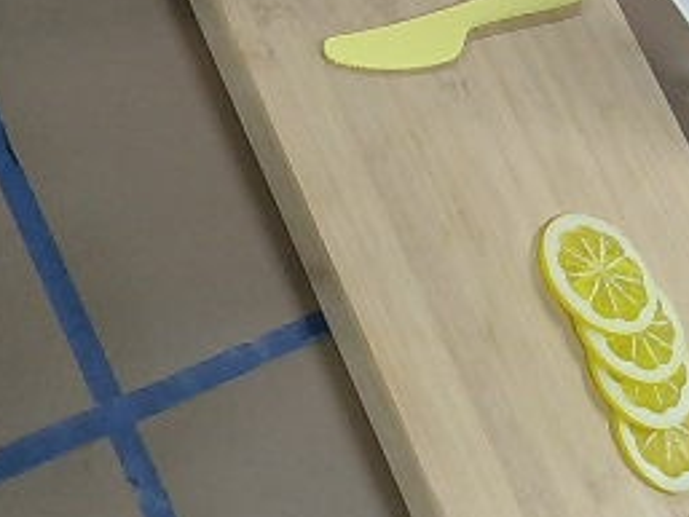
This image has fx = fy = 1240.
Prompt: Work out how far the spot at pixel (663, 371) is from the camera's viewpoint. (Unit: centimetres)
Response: 51.5 centimetres.

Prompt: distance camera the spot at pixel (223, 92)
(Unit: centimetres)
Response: 47.9 centimetres.

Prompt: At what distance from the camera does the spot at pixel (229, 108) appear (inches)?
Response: 18.8 inches.

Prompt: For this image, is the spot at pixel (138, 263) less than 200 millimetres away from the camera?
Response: No.

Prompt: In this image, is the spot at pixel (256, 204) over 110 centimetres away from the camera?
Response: No.

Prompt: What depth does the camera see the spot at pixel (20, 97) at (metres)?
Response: 0.429 metres.

